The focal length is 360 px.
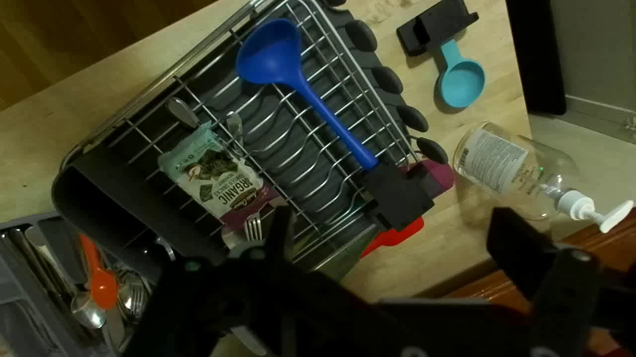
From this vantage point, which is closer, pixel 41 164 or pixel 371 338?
pixel 371 338

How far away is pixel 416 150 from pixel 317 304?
48.1 centimetres

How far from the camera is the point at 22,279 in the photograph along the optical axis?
54.1cm

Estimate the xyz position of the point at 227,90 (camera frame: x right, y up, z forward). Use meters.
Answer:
(-0.124, 0.119, 0.484)

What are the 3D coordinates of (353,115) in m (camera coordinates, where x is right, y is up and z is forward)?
(0.047, 0.095, 0.531)

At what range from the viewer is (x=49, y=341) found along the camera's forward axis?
1.997 ft

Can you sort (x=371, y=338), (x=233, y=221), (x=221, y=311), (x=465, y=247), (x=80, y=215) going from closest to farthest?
(x=371, y=338), (x=221, y=311), (x=80, y=215), (x=233, y=221), (x=465, y=247)

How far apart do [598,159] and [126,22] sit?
149.4 cm

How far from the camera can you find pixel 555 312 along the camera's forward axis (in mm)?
83

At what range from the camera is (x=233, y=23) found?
1.416ft

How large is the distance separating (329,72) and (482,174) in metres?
0.284

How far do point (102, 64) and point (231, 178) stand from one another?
0.735 ft

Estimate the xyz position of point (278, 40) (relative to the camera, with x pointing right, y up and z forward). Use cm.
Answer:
(-5.1, 17.1, 44.4)

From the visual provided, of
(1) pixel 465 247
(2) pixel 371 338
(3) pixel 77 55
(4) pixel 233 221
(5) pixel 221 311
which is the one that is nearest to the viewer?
(2) pixel 371 338

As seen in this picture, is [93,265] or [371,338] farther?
[93,265]

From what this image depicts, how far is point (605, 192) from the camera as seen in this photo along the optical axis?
0.828m

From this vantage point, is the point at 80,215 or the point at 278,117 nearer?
the point at 80,215

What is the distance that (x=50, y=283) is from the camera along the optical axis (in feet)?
1.859

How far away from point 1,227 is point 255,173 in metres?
0.355

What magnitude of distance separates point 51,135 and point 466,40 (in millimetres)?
607

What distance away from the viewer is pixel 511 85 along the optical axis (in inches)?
23.11

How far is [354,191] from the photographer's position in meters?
0.575

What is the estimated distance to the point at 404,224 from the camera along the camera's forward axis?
49.4cm
